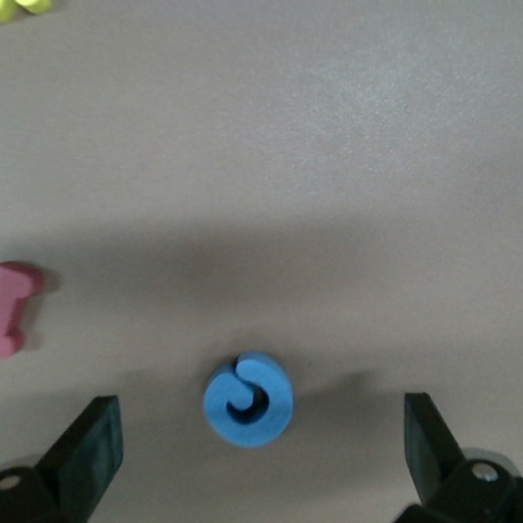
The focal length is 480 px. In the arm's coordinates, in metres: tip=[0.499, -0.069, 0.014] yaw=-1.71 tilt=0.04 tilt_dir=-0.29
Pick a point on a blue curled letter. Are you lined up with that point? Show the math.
Blue curled letter: at (248, 399)
Spot straight below the gripper: (264, 392)
Gap right in the image ≈ -0.007 m
Gap up in the image ≈ -0.004 m
Image right, in the arm's axes = (cos(yaw), sin(yaw)) = (cos(-1.71), sin(-1.71)) = (-0.139, -0.990)
Image up, in the arm's axes = (-sin(yaw), cos(yaw)) = (0.990, -0.139)
Move = gap right × image right + gap up × image up = -0.007 × (-0.139, -0.990) + (-0.004) × (0.990, -0.139) = (-0.003, 0.007) m
New position = tip + move = (0.499, -0.069) + (-0.003, 0.007) = (0.496, -0.062) m
Length of the move = √((-0.003)² + 0.007²) = 0.008 m
Lined up (within 0.02 m)? 0.008 < 0.02, so yes
